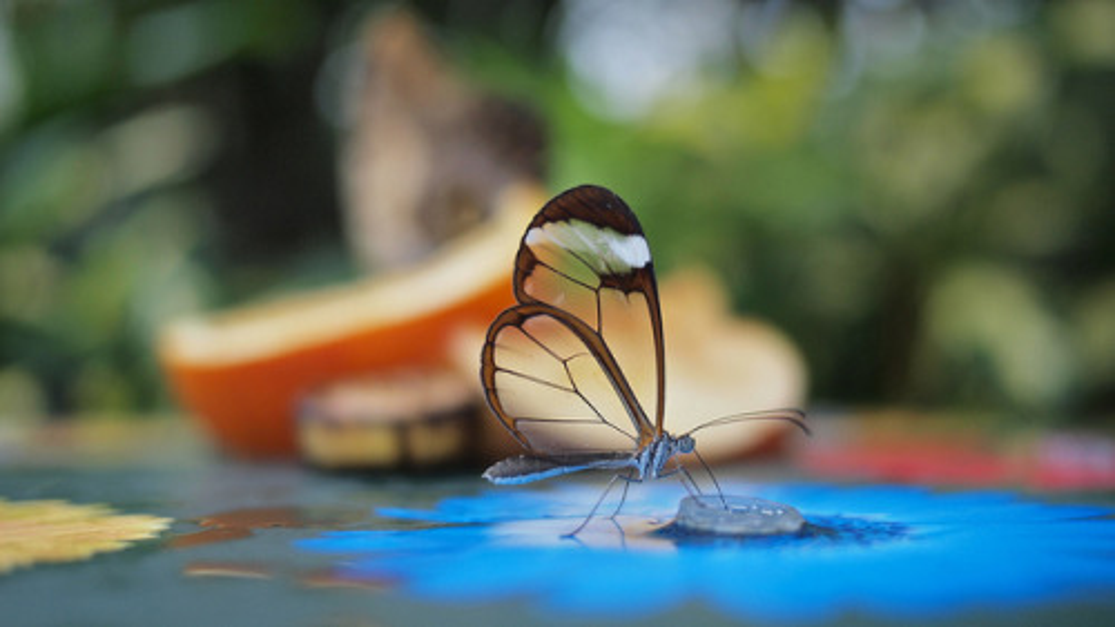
The distance from the camera to the orange fruit slice near (337, 335) is 25.0 centimeters.
The z-distance from the camera to the spot at (429, 467) is 22.6 centimeters.
From the lens, the spot at (449, 438) is about 22.6 centimeters away.
